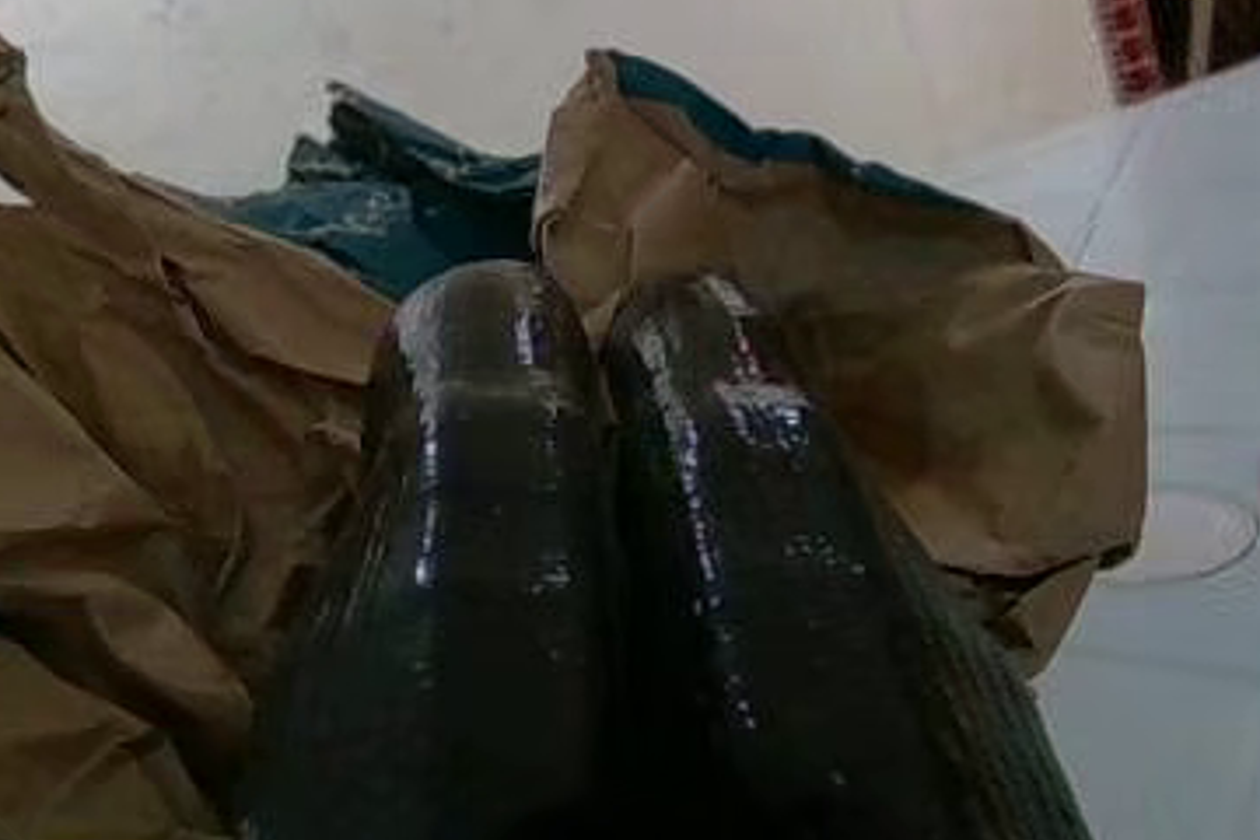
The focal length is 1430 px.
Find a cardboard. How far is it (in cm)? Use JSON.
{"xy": [974, 365], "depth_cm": 10.8}
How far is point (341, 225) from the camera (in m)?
0.12
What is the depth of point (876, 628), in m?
0.06
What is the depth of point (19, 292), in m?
0.12
